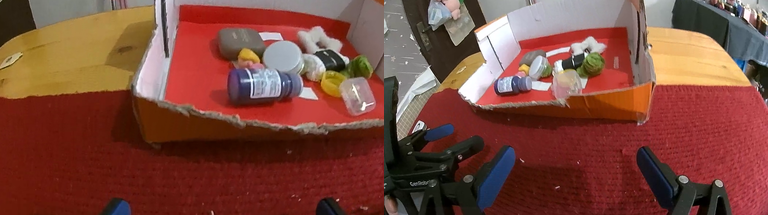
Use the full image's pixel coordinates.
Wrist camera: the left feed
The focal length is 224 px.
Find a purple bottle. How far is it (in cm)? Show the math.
Position in the image: (261, 86)
Edges: (264, 67), (265, 103)
Size in the image = √((265 - 264)² + (103 - 67)²) = 36 px
Real size ≈ 2.7 cm
Distance = focal length × real size / size in the image = 224 × 2.7 / 36 = 16.8 cm
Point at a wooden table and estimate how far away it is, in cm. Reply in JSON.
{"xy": [69, 55], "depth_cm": 23.4}
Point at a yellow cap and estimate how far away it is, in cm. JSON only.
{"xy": [331, 82], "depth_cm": 20.3}
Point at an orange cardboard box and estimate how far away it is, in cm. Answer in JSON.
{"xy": [164, 124], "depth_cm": 12.3}
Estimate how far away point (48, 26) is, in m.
0.31
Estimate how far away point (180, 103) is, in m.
0.17
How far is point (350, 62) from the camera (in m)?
0.20
